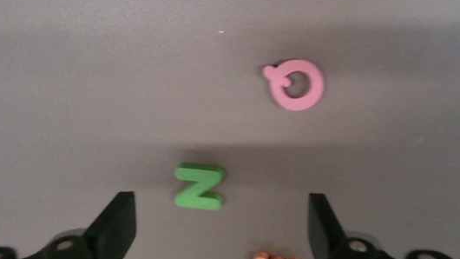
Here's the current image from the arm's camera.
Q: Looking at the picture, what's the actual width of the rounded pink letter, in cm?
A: 3.4 cm
